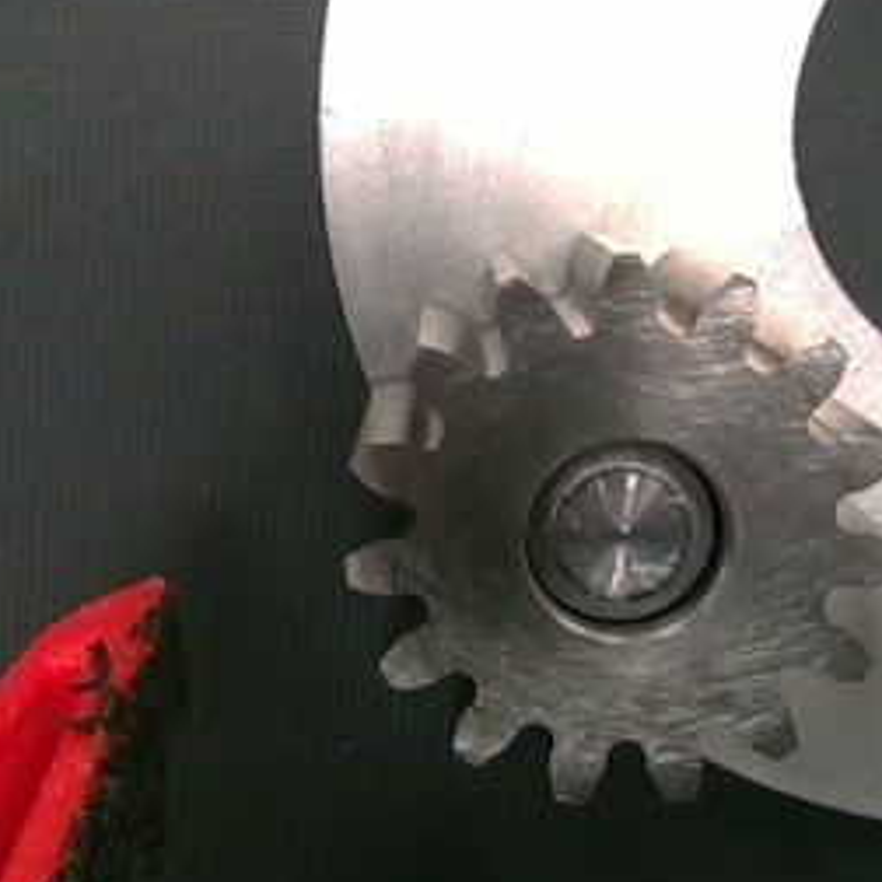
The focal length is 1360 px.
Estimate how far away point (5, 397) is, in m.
0.130
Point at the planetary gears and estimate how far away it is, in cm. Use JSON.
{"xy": [617, 565], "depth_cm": 9.8}
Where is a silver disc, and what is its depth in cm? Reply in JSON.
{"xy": [554, 82], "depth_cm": 12.1}
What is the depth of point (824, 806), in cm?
13.1
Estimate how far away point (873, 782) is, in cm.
12.9
